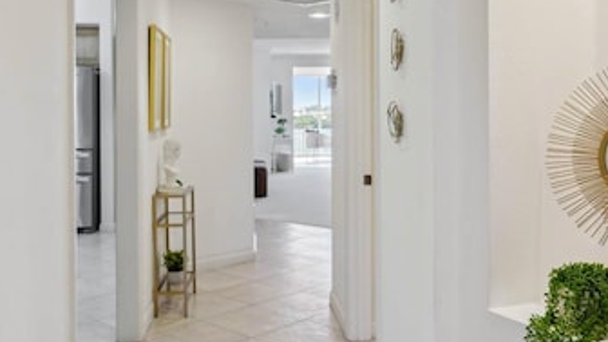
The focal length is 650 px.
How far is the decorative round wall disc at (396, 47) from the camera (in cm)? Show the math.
Opposite edges: (397, 28), (396, 70)
True size ≈ 15.3 cm
Size in pixels = sqrt((397 - 396)^2 + (70 - 28)^2) = 42 px
Depth = focal length * true size / size in pixels = 650 * 15.3 / 42 = 236.8 cm
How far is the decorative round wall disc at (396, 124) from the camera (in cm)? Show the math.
Opposite edges: (393, 101), (397, 143)
True size ≈ 15.6 cm
Size in pixels = sqrt((397 - 393)^2 + (143 - 101)^2) = 42 px
Depth = focal length * true size / size in pixels = 650 * 15.6 / 42 = 241.4 cm
